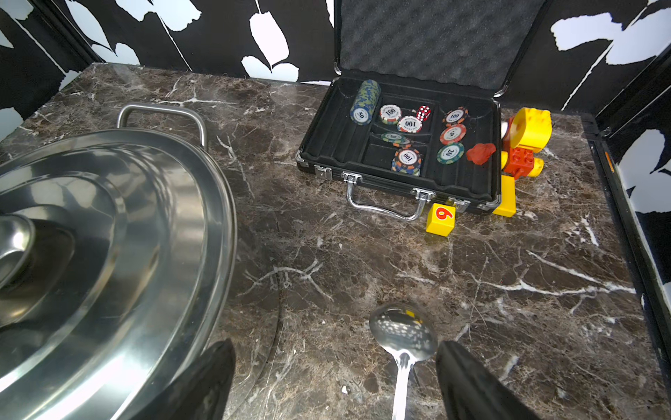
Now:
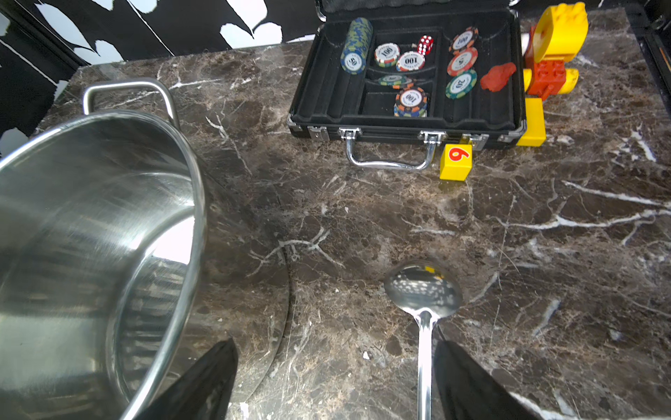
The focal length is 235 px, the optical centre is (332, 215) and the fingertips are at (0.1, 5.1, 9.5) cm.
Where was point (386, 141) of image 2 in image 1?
[382, 190]
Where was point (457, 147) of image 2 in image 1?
[443, 207]
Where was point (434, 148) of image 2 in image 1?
[423, 204]
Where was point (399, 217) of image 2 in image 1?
[388, 260]
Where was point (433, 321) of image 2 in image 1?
[411, 363]
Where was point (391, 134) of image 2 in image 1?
[387, 185]
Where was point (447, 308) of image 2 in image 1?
[424, 352]
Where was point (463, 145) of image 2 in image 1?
[448, 206]
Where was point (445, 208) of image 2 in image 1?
[428, 259]
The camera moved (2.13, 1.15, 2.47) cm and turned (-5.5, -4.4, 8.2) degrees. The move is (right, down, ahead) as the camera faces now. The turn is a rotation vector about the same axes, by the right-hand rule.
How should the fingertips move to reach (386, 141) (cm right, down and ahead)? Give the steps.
Same point in image 1: (382, 190)
Lens distortion: small, but non-square pixels can throw off triangulation
Depth by eye: about 30.5 cm
Right of the camera: about 7.1 cm
Down from the camera: about -8.9 cm
From the fingertips = (right, down, depth) - fingertips = (7.1, -8.9, 30.5) - (0.1, 5.1, 9.5) = (7.0, -14.0, 21.0) cm
If I closed now, would that point be between the fingertips? no
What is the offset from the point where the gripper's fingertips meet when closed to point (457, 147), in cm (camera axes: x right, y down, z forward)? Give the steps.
Same point in image 1: (443, 207)
Lens distortion: small, but non-square pixels can throw off triangulation
Depth by eye: about 26.1 cm
Right of the camera: about 13.9 cm
Down from the camera: about -7.1 cm
From the fingertips = (right, down, depth) - fingertips = (13.9, -7.1, 26.1) - (0.1, 5.1, 9.5) = (13.8, -12.2, 16.6) cm
If I closed now, would that point be between the fingertips? no
